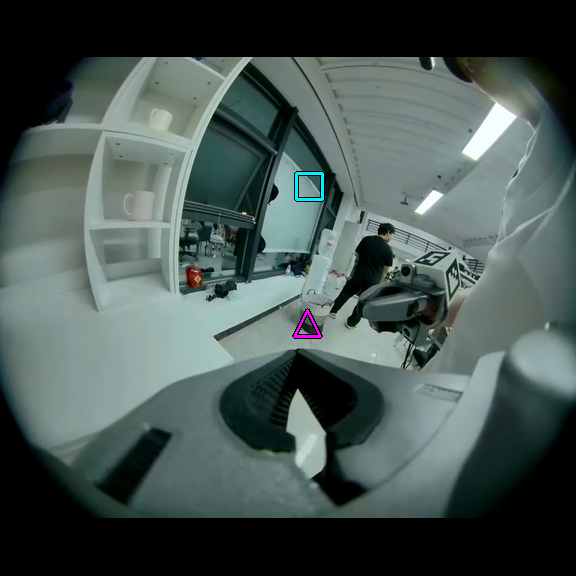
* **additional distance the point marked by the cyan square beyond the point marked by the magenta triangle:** 0.36 metres
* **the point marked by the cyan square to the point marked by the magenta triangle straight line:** 2.17 metres
